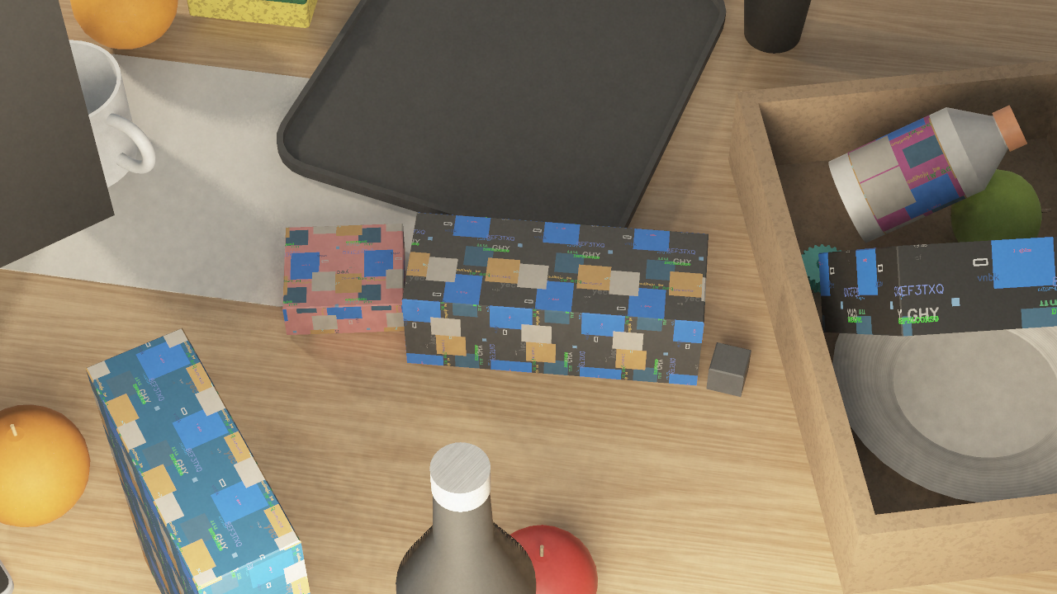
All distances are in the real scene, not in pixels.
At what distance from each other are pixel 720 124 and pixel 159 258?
0.441 meters

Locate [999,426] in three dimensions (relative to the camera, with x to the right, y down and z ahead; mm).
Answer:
(322, 88, 1325)

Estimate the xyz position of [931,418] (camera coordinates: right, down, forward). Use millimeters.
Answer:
(277, 84, 1329)

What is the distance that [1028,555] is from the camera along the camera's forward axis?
1245mm

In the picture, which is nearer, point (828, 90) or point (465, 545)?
point (465, 545)

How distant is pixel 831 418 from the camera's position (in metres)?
1.247

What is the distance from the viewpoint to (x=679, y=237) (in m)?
1.340

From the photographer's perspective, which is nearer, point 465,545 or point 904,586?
point 465,545

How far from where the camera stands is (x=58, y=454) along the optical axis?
1242 mm

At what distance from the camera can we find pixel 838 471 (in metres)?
1.231

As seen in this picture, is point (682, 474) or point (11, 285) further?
point (11, 285)

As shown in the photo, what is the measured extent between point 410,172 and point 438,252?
0.156 m

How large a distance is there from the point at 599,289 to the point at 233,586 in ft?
1.265

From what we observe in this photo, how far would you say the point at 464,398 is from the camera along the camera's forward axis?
1.348 m

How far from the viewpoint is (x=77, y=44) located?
1.450 meters

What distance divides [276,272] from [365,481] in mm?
194

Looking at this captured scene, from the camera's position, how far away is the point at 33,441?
1238 mm
